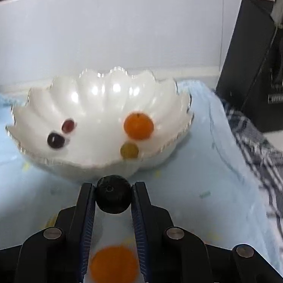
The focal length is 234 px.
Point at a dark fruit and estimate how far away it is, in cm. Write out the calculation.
Location: (114, 193)
Opposite edges: (114, 174), (114, 214)
Apparent span = 214 - 174 = 40 px
True span: about 2.2 cm
Distance from the camera = focal length * true span / apparent span = 234 * 2.2 / 40 = 12.9 cm
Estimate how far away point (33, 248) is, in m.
0.069
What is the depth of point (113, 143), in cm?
37.0
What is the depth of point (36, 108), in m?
0.411
